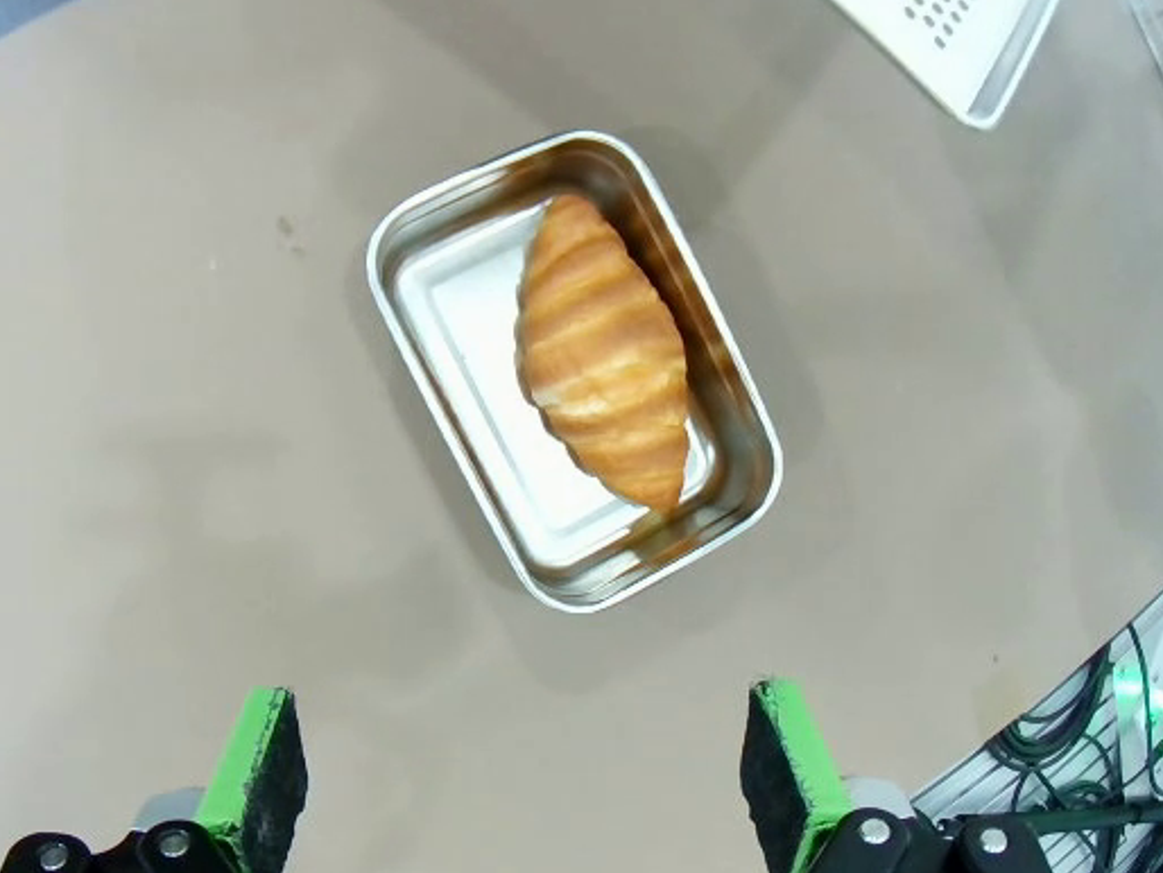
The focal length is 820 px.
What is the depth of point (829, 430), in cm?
40.1
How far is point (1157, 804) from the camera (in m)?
0.580
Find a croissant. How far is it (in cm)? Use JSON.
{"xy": [600, 344], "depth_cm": 33.9}
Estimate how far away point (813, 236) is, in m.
0.394
